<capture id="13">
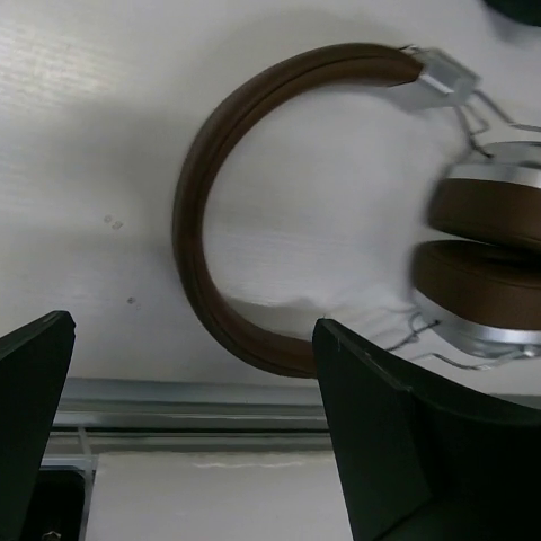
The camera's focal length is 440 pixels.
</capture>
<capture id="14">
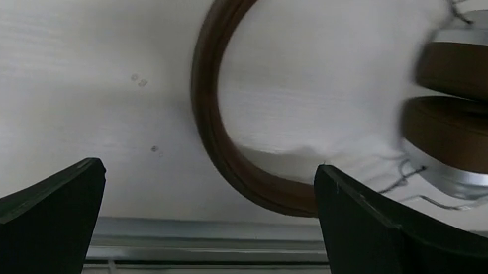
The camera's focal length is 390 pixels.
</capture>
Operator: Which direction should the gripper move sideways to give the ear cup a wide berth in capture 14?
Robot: left
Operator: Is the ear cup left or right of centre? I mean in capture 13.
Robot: right
